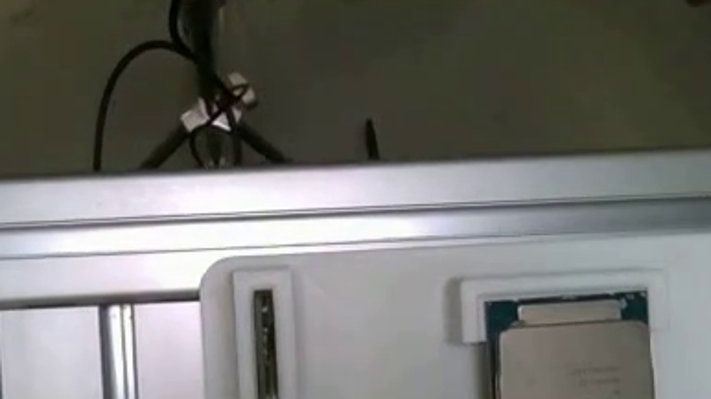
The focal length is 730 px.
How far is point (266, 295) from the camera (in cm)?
18.4
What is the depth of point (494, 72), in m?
1.06
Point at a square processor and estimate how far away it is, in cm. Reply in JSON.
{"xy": [571, 357], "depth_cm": 19.6}
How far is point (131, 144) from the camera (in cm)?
104.4
